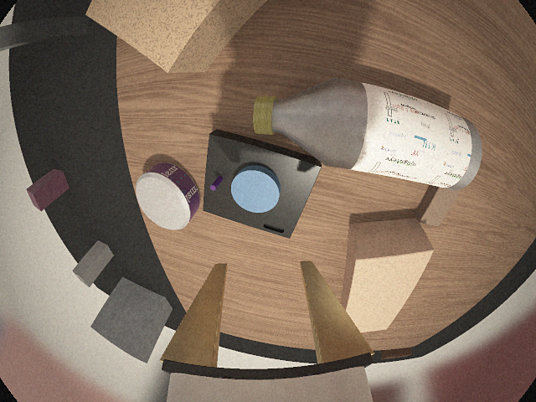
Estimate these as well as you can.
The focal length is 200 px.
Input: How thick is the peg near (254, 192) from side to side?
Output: 1.9 in
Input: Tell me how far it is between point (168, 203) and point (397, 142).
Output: 8.9 in
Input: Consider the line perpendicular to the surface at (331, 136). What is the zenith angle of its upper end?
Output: 30°
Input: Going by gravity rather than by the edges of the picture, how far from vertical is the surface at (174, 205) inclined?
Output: 90°
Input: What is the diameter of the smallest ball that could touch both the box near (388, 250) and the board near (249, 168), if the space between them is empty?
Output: 2.5 in
